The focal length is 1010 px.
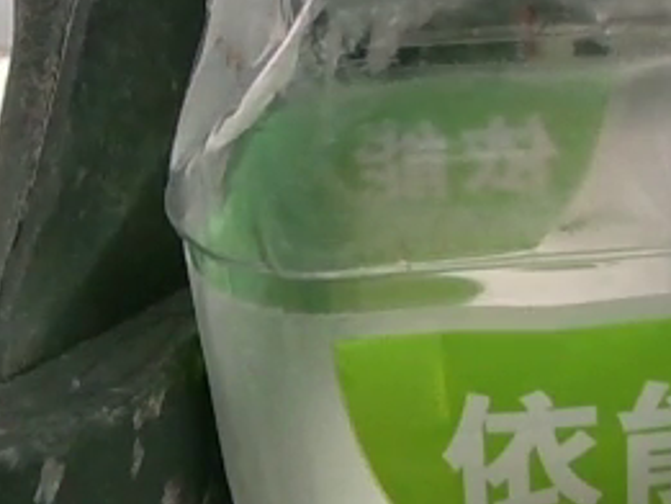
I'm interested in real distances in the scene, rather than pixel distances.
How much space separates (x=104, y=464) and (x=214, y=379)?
0.01 m

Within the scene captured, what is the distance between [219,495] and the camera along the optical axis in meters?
0.10

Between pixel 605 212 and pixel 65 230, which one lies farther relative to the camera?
pixel 65 230

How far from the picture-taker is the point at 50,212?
10.3 cm

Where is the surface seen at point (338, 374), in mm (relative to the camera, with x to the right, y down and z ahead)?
(0, 9, 81)

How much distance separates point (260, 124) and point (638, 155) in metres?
0.03

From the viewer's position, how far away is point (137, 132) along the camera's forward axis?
0.371ft

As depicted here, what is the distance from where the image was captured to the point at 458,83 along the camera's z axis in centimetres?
7.6

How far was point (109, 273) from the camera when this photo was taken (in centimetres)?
10.9

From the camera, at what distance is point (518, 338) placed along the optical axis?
0.251 feet

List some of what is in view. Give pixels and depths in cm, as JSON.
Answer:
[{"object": "green-label bottle", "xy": [515, 237], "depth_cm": 7.5}]

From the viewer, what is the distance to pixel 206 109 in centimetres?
8.7

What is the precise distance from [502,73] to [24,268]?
0.05 meters

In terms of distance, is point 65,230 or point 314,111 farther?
point 65,230

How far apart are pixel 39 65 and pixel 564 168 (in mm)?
58

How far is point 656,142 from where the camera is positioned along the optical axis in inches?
2.93

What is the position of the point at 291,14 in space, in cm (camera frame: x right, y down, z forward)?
(-0.4, -1.9, 8.1)
